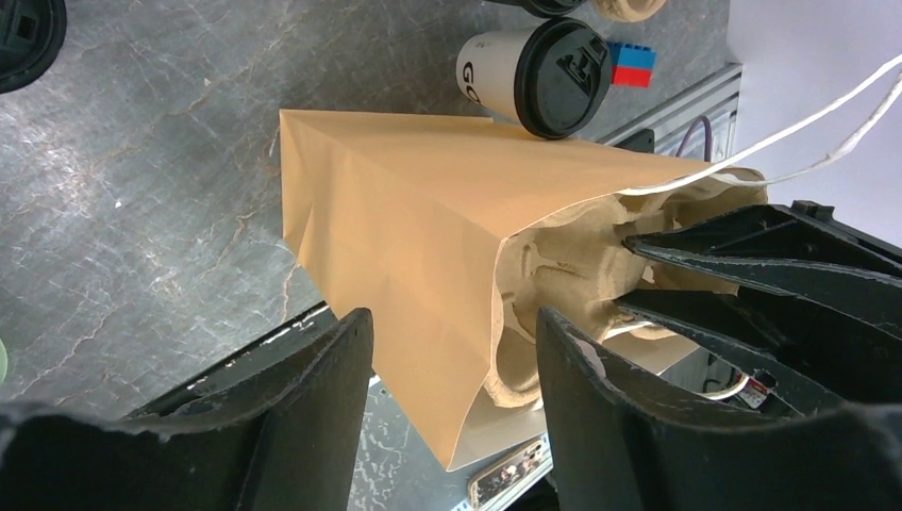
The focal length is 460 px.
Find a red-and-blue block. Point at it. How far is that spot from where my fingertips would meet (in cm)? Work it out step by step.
Where the fingertips would meet: at (452, 314), depth ~ 14.9 cm
Red-and-blue block: at (632, 64), depth ~ 50.8 cm
Forward = object depth - fingertip depth = 50.8 - 14.9 = 35.9 cm
Right of the fingertips ~ 19.6 cm
Down from the fingertips ~ -23.3 cm
Total distance = sqrt(forward**2 + right**2 + down**2) = sqrt(35.9**2 + 19.6**2 + (-23.3)**2) = 47.1 cm
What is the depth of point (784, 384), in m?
0.214
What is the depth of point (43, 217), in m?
0.301
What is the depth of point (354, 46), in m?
0.366
